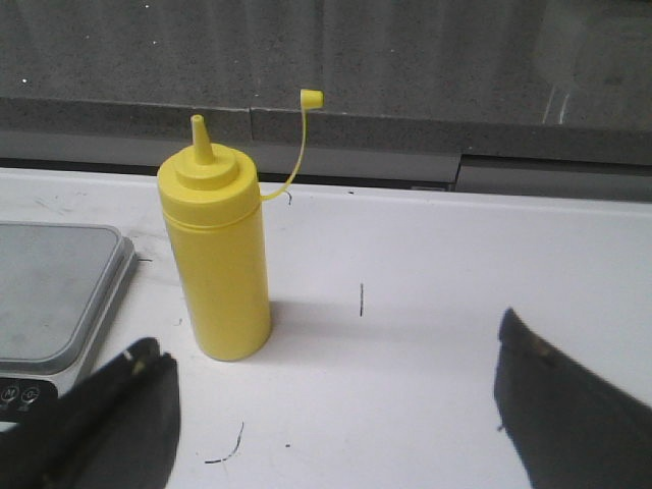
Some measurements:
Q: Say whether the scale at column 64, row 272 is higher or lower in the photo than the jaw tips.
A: higher
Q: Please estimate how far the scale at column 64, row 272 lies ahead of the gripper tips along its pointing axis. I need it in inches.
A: 10.9 in
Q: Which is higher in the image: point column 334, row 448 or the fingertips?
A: the fingertips
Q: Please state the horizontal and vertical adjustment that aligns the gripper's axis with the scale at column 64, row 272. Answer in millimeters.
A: 216 mm left, then 104 mm down
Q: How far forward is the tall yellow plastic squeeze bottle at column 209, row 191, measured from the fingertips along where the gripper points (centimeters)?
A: 18.6 cm
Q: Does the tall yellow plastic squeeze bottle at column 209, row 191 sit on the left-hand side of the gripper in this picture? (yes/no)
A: yes
